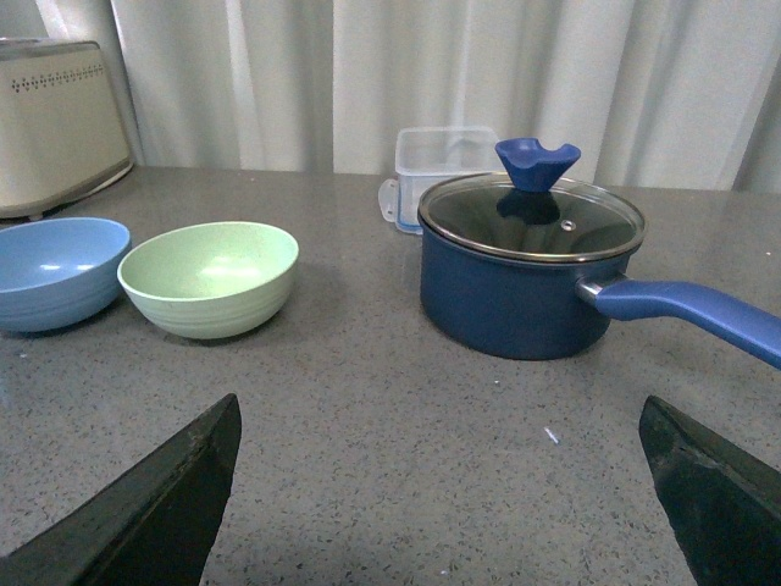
How far off is the long handle seen at (749, 329) from whoever took this picture?

~23.0 centimetres

The gripper needs to line up with the green bowl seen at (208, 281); what side-to-side move does that take?

17.2 centimetres to the left

Tell me the sideways distance I'd have to cover to line up with the long handle seen at (749, 329).

16.3 centimetres to the right

Is the green bowl beyond where the jaws end up after a 70 centimetres advance along their pointing direction? Write 1 for yes and 0 for no.

0

